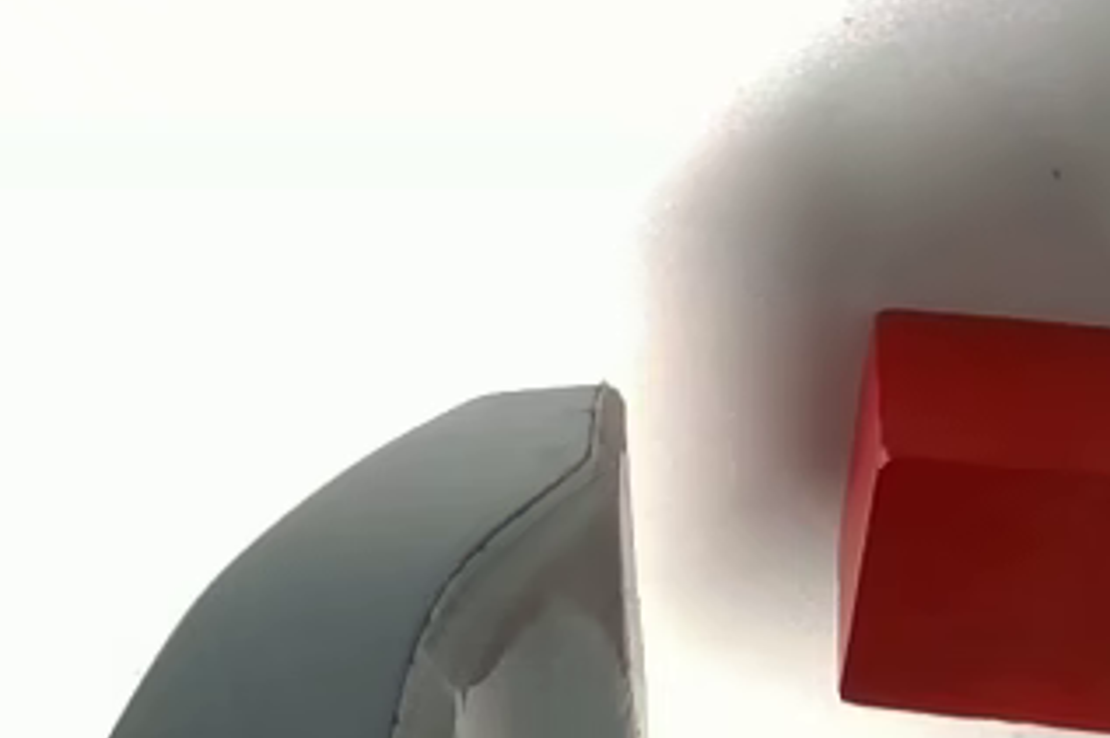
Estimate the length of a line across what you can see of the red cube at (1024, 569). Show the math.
Physical span ~ 5.5 cm
Edge pixels: (1006, 723), (1053, 324)
Apparent span = sqrt((1053 - 1006)**2 + (723 - 324)**2) = 402 px
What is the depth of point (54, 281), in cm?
20.8
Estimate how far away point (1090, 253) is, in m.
0.18
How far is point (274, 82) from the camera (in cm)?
18.6
